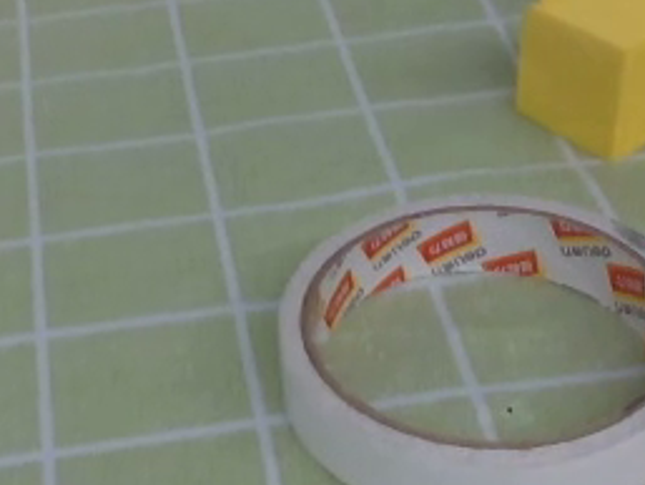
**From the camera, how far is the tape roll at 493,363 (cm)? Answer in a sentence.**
The range from the camera to the tape roll at 493,363 is 35.6 cm.

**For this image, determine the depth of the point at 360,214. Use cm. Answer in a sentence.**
Looking through the camera, the point at 360,214 is about 40.5 cm away.

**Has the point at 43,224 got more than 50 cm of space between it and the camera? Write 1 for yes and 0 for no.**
0

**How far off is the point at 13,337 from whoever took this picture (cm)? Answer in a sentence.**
The point at 13,337 has a depth from the camera of 36.8 cm.

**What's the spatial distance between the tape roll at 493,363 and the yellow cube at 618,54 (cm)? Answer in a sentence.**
From the tape roll at 493,363 to the yellow cube at 618,54 it is 9.4 cm.

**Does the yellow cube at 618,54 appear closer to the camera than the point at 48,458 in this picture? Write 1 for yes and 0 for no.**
0

